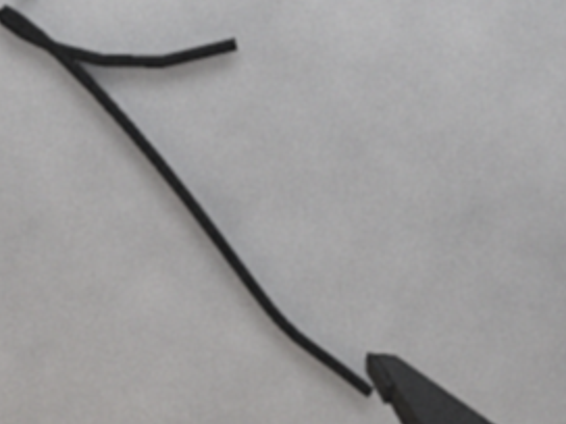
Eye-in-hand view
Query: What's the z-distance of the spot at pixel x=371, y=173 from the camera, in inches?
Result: 12.4
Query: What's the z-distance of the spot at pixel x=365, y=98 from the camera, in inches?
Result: 12.1
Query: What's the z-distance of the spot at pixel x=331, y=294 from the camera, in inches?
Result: 12.8
